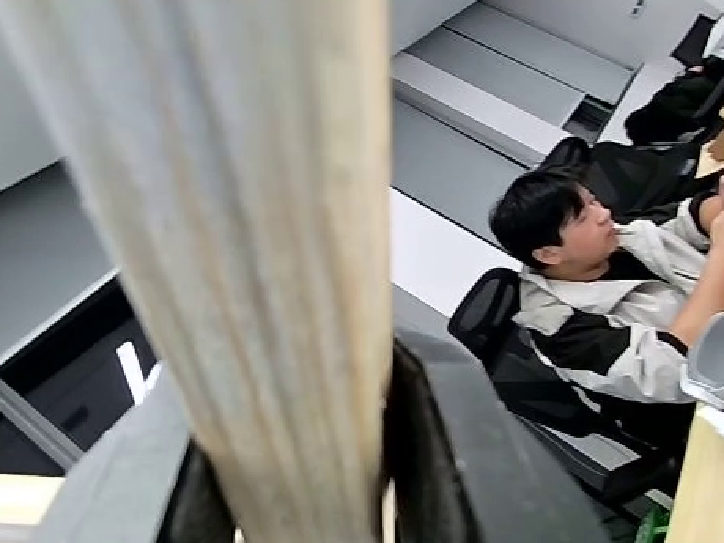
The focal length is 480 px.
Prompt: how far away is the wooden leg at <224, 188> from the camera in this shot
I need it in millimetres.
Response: 47 millimetres.

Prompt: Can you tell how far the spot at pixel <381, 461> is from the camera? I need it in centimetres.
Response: 7.1 centimetres.

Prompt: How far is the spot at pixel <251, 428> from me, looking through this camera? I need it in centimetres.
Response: 6.0 centimetres.

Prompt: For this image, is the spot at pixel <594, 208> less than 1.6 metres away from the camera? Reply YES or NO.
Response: YES.

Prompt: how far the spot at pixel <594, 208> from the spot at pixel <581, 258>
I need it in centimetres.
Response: 11.1 centimetres.

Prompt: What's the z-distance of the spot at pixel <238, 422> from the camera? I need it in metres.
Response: 0.060 metres.

